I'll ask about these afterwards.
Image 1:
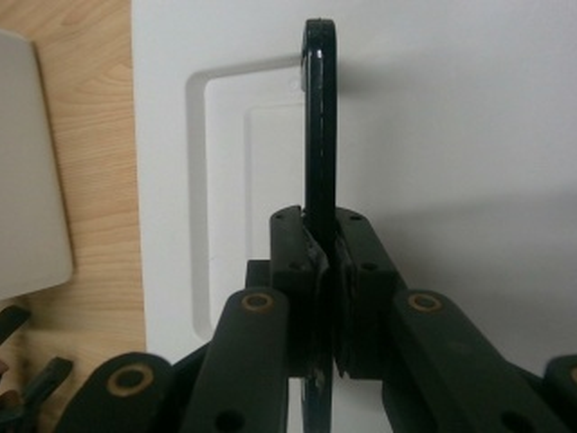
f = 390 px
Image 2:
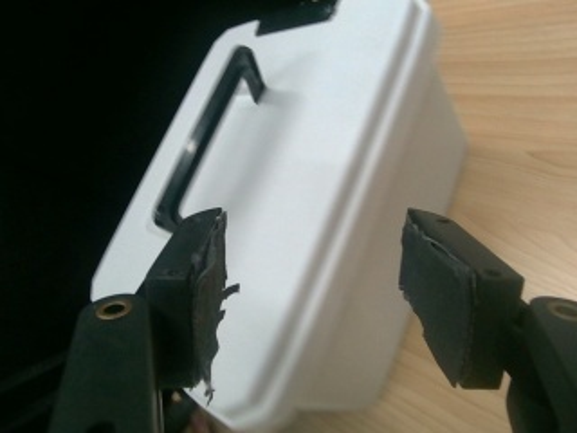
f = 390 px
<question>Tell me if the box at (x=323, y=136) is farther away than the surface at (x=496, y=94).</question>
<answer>no</answer>
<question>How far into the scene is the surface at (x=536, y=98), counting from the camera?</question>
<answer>28.8 cm</answer>
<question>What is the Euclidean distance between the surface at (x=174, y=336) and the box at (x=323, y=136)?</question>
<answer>15.8 cm</answer>
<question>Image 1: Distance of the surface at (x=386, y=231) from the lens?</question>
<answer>16.6 cm</answer>
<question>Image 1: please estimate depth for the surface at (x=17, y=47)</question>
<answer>31.5 cm</answer>
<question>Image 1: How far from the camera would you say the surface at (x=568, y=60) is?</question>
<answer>13.1 cm</answer>
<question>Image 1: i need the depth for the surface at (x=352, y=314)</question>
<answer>7.7 cm</answer>
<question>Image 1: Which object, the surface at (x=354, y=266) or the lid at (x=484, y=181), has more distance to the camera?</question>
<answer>the lid at (x=484, y=181)</answer>
